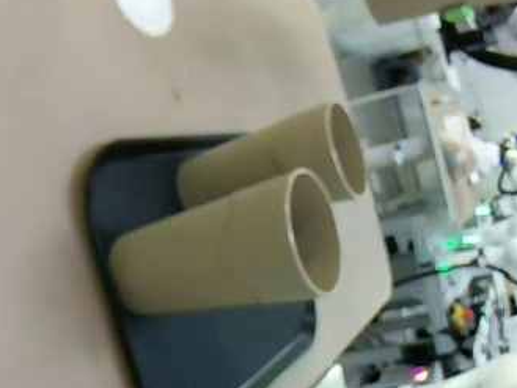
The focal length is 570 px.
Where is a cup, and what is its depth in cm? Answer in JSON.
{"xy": [315, 140], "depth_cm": 44.0}
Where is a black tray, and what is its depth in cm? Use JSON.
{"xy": [203, 365], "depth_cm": 50.6}
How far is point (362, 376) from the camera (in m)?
2.908
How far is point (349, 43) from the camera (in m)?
4.242
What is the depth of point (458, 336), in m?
2.304
